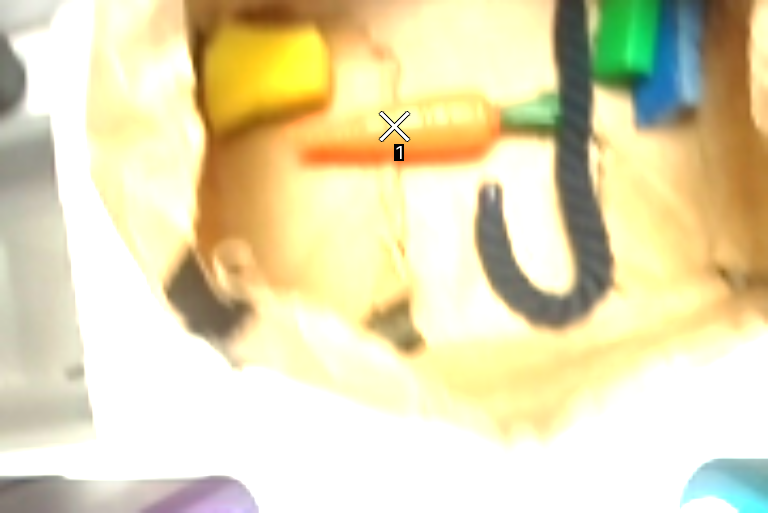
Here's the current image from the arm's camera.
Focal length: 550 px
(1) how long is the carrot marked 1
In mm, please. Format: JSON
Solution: {"answer_mm": 95}
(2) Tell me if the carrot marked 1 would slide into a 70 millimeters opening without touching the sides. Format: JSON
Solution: {"answer": true}
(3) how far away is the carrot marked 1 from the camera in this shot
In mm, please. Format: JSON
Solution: {"answer_mm": 248}
